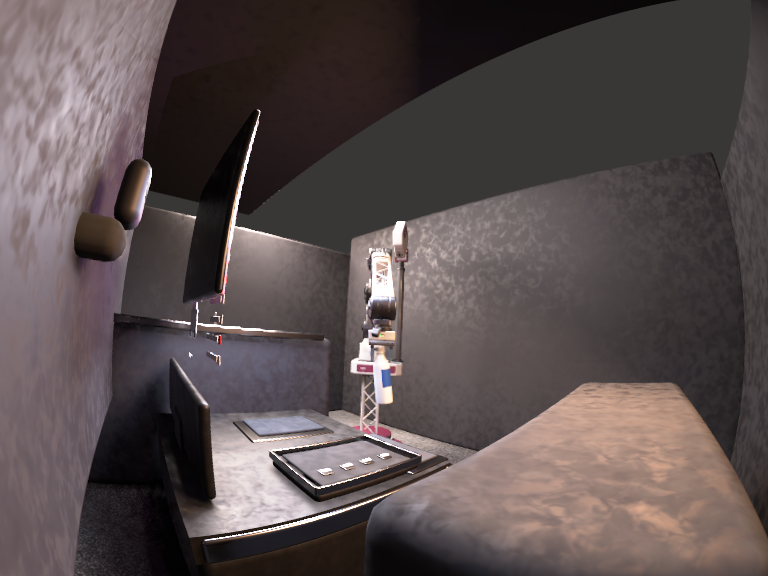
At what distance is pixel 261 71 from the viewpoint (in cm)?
101.1

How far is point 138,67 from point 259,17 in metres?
0.61

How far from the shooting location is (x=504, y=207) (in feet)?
7.28

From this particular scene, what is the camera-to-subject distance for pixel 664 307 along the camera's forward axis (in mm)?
1299

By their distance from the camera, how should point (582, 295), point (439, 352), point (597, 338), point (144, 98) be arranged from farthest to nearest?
point (439, 352), point (582, 295), point (597, 338), point (144, 98)

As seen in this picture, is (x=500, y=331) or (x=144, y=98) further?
(x=500, y=331)

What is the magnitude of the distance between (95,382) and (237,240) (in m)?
2.23

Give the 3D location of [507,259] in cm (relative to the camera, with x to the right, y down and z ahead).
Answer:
(90.5, -20.9, 215.7)

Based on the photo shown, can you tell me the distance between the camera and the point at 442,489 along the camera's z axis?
0.30 meters

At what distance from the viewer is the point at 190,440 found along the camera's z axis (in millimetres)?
649

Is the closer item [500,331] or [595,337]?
[595,337]

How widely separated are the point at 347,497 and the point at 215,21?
5.195ft

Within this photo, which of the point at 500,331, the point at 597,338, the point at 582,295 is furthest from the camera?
the point at 500,331

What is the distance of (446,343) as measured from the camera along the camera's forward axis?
245.2 cm

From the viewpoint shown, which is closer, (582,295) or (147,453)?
(147,453)

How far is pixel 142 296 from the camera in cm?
202.2

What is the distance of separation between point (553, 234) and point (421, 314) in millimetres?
1294

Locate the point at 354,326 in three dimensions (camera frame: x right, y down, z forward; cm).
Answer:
(-31.9, 41.6, 334.4)

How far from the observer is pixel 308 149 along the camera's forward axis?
1643 millimetres

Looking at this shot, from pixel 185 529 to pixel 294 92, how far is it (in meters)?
1.57

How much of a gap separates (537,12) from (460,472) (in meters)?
1.26

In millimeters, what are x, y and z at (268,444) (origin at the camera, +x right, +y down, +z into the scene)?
(-428, 580, 1002)

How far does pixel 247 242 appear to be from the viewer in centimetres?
273.3
